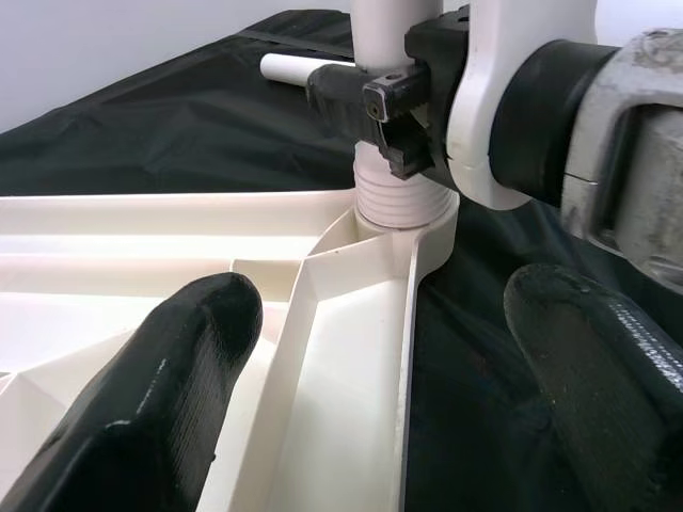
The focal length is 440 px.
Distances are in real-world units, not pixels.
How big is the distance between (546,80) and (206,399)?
0.107 metres

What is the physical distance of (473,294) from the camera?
21.6 centimetres

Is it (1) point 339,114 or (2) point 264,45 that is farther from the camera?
(2) point 264,45

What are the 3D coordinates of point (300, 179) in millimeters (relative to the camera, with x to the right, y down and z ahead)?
(-29, -51, 303)

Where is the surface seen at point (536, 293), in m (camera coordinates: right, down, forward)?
(0.038, 0.008, 0.086)

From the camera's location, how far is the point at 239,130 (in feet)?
1.186

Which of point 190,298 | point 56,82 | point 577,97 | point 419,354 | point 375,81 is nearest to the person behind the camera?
point 190,298

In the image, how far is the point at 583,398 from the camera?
0.072 m

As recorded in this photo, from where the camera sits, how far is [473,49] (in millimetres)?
117

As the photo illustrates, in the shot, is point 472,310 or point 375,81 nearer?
point 375,81

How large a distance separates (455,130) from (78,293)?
0.223 metres

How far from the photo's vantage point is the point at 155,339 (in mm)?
67

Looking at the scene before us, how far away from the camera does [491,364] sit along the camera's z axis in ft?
0.622

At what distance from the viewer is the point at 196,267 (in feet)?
0.763

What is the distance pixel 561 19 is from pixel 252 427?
159 millimetres

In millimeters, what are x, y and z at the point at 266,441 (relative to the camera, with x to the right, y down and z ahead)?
(-28, 69, 162)

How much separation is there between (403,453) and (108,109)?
1.397 ft

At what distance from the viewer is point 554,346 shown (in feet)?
0.264

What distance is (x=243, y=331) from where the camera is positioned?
8.9 cm

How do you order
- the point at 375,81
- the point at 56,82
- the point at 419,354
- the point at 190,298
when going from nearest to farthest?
the point at 190,298 < the point at 375,81 < the point at 419,354 < the point at 56,82

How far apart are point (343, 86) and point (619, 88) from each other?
9.6 centimetres

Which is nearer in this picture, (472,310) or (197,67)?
(472,310)

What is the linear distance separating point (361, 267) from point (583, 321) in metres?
0.145
